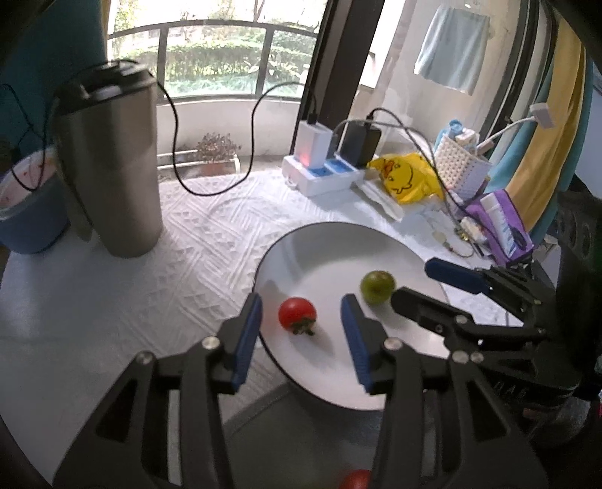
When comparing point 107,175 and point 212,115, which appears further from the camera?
point 212,115

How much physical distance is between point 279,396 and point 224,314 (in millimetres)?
76

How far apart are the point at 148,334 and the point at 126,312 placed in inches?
1.19

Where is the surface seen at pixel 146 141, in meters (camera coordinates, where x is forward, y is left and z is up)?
(0.132, 0.113, 0.076)

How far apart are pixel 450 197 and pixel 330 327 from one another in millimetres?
243

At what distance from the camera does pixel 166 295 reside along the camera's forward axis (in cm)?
16.7

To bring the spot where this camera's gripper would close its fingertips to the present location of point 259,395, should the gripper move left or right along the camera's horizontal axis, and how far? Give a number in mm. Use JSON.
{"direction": "left", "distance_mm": 27}

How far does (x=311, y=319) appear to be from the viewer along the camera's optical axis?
0.151 m

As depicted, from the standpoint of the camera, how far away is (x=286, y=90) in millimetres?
1633

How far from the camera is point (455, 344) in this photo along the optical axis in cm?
8.6

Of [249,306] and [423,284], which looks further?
[423,284]

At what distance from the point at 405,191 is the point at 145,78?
32.1cm

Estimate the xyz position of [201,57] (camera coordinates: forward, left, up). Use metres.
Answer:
(1.121, 0.691, 1.307)

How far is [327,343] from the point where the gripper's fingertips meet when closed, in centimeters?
5.8

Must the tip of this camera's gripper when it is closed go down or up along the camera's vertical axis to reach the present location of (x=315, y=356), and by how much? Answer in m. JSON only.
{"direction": "down", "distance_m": 0.049}

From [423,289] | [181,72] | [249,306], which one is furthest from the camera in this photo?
[181,72]

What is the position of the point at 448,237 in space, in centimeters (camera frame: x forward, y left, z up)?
(30.5, -23.3, 0.8)

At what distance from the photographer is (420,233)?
0.297 meters

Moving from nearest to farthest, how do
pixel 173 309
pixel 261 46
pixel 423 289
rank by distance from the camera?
pixel 173 309 → pixel 423 289 → pixel 261 46

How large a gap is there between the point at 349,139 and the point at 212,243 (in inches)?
9.68

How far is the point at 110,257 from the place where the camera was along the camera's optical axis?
0.171m

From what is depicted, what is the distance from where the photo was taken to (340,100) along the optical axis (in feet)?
1.098

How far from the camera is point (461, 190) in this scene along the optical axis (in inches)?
13.78

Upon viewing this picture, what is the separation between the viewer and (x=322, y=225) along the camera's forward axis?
0.224m

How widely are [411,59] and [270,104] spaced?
1.201m

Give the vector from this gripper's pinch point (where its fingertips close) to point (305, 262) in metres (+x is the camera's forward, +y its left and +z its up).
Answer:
(0.081, -0.006, 0.017)
